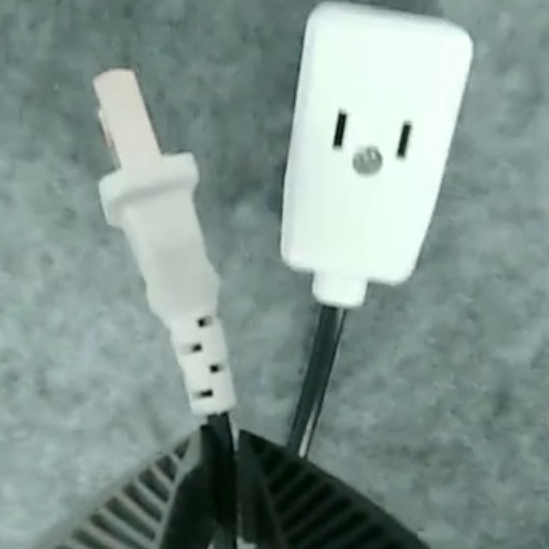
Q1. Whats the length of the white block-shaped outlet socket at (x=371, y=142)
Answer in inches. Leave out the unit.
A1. 2.3

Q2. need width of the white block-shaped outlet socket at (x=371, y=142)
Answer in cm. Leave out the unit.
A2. 3.0

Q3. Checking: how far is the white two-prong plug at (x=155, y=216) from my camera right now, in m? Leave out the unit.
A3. 0.112

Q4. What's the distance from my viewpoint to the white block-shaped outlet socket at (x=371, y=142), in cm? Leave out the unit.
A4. 13.6

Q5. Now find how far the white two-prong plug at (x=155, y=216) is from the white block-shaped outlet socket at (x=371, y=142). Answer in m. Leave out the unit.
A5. 0.047

